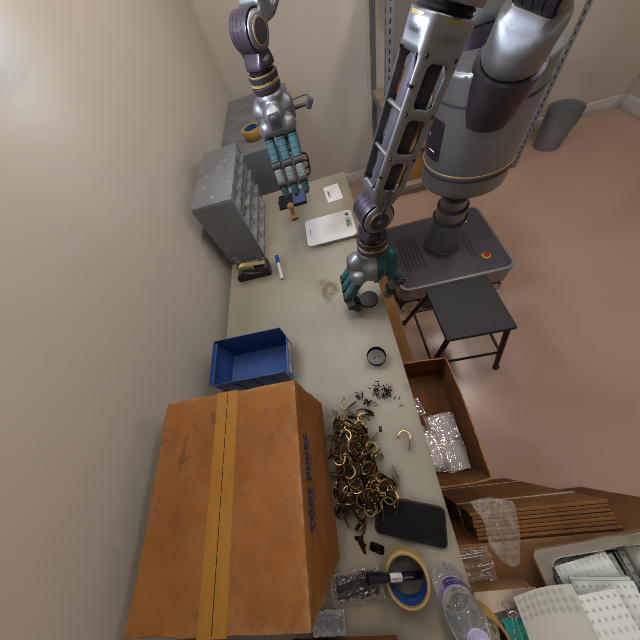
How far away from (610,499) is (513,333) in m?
0.82

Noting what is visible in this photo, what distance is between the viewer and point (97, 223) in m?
0.57

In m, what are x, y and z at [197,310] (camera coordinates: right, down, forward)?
(-0.440, -0.034, 0.877)

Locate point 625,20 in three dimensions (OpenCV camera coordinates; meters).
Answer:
(2.101, -2.060, 1.679)

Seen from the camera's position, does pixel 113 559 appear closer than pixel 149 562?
No

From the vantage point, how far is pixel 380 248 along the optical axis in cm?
62.3

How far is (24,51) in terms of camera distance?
49.7 centimetres

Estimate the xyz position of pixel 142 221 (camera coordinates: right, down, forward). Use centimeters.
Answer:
(-51.7, -28.7, 71.1)

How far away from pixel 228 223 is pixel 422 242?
118.0 centimetres

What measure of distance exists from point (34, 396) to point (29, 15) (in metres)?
0.80

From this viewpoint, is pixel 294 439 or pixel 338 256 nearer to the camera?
pixel 294 439

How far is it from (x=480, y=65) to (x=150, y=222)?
3.529ft

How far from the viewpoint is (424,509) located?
0.58 metres

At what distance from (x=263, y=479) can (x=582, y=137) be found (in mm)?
3350

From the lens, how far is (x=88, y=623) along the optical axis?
1.337 feet

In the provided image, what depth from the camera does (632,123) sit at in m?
2.00

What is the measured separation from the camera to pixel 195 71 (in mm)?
1296

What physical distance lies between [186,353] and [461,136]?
3.915 ft

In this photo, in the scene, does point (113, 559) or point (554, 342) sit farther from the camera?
point (554, 342)

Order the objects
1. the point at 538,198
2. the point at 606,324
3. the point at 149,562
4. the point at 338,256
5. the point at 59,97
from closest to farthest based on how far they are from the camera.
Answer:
the point at 149,562 < the point at 59,97 < the point at 338,256 < the point at 606,324 < the point at 538,198

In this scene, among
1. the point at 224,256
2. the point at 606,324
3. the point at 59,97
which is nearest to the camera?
the point at 59,97

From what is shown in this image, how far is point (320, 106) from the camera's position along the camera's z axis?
1887mm

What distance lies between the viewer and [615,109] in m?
2.12
